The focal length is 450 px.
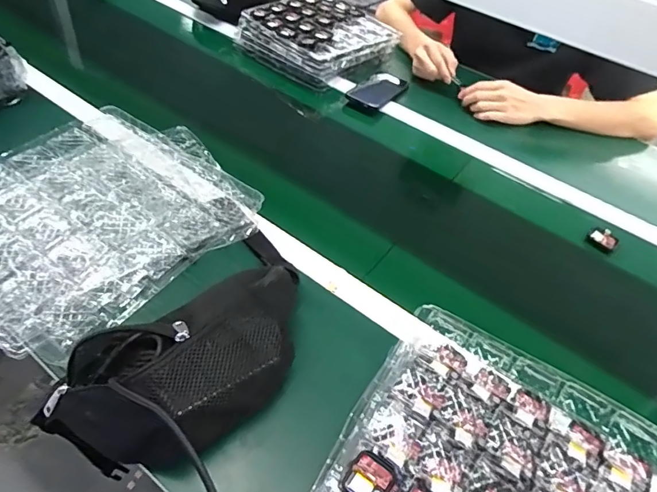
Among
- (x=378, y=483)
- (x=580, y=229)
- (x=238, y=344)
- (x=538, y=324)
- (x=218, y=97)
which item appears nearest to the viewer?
(x=378, y=483)

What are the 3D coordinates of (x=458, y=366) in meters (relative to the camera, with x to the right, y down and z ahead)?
(0.137, 0.128, 0.494)

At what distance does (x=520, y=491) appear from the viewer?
424 mm

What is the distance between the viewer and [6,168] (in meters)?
0.592

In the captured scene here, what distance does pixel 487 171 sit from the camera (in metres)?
0.852

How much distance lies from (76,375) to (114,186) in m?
0.282

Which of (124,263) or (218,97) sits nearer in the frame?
(124,263)

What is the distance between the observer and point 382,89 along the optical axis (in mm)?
1192

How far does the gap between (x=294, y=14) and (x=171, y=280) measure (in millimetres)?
741

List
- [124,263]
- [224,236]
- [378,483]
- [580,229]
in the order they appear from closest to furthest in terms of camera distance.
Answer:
[378,483] < [124,263] < [224,236] < [580,229]

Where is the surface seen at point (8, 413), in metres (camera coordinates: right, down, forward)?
(-0.798, 0.416, 1.081)

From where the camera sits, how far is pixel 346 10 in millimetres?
1065

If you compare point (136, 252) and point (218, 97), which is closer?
point (136, 252)

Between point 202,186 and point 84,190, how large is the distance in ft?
0.511

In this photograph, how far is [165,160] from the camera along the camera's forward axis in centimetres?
64.9

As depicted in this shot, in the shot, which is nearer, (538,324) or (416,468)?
(416,468)

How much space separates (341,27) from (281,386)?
0.828 m

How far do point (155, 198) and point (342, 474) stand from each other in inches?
16.38

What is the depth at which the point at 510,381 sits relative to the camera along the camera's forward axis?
48.5cm

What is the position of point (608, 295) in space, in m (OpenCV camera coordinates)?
(0.578, 0.103, 0.984)

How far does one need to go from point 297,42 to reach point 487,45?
0.552m

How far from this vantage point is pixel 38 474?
39.22 inches

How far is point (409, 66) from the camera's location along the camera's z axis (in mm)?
1052
